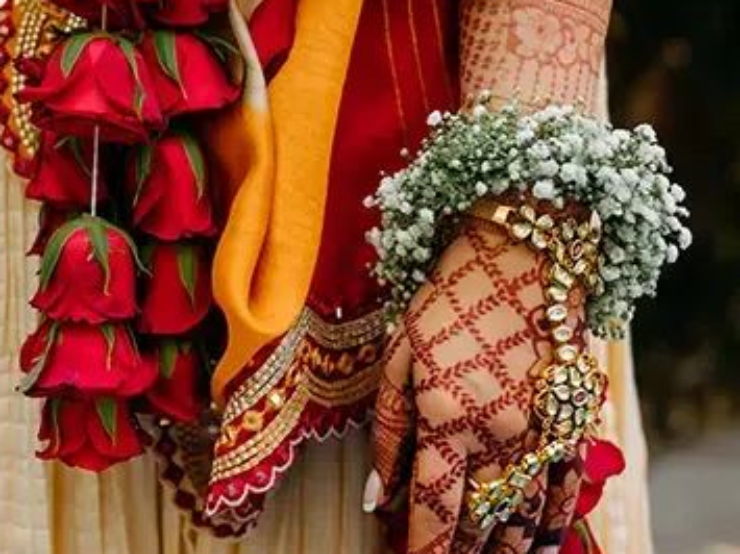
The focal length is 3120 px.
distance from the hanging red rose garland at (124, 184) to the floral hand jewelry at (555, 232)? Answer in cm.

Around 17.6cm.

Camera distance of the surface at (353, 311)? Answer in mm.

About 1245mm from the camera.

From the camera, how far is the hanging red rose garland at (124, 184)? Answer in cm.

About 123.6cm.

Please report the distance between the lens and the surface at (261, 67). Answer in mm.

Roughly 1233mm.

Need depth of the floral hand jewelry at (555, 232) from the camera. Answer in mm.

About 1177mm from the camera.

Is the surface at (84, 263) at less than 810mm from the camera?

No

